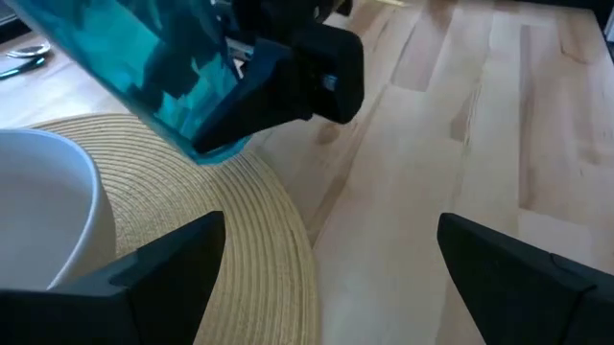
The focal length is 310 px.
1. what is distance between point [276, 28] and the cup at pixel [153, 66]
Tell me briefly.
Around 3.3 inches.
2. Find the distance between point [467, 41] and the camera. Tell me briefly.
Roughly 16.0 inches from the viewpoint.
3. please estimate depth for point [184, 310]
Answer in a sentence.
It's about 3.1 inches away.
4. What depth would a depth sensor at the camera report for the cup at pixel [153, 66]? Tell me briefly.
Depth: 6.4 inches.
